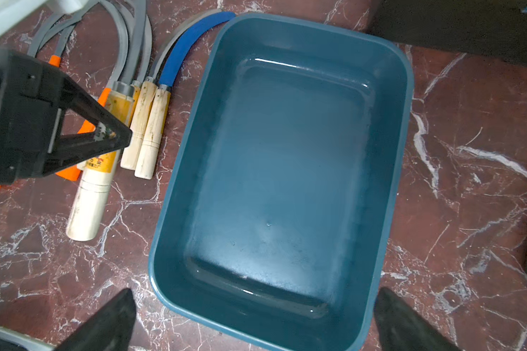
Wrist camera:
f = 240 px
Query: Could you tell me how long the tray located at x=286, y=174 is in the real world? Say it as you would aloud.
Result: thirty-six centimetres
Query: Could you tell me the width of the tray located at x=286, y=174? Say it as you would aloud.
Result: twenty-five centimetres
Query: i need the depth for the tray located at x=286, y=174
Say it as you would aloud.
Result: thirty-four centimetres
